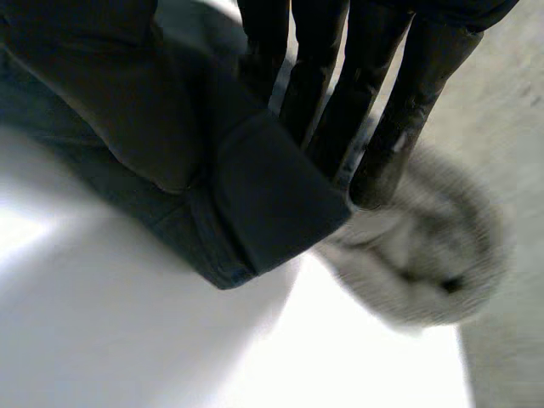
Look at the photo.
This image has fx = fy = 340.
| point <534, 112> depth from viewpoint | 52.6 centimetres |
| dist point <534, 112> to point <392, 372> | 53.9 centimetres |
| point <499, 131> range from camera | 55.3 centimetres |
